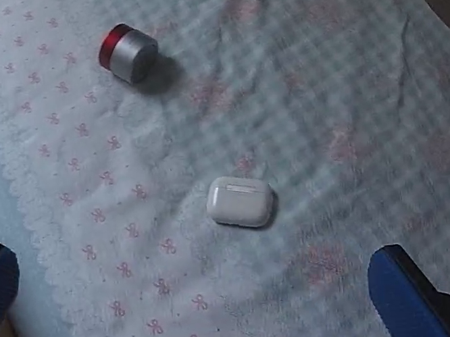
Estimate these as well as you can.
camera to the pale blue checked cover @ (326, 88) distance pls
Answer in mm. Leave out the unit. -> 408
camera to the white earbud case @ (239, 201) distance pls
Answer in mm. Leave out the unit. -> 367
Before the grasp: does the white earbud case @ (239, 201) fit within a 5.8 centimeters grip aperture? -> yep
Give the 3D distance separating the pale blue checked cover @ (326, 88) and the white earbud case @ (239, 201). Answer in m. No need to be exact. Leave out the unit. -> 0.15
